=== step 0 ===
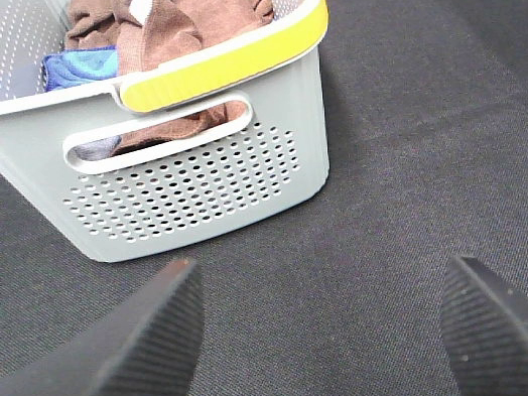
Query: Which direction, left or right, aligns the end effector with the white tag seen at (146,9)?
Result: Left.
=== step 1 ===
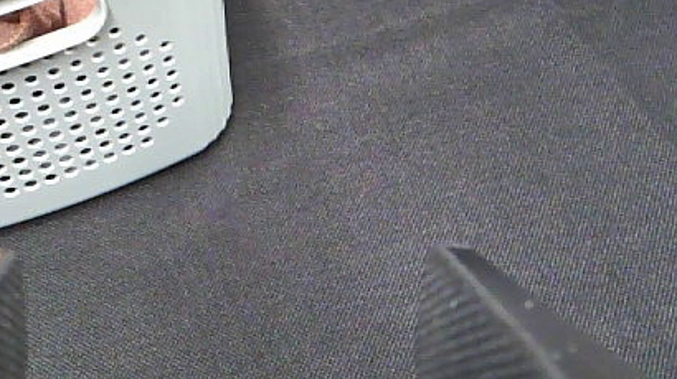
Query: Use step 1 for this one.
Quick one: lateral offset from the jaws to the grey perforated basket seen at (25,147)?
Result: 8.8 cm left.
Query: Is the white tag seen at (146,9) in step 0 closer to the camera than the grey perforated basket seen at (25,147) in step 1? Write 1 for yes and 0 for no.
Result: 0
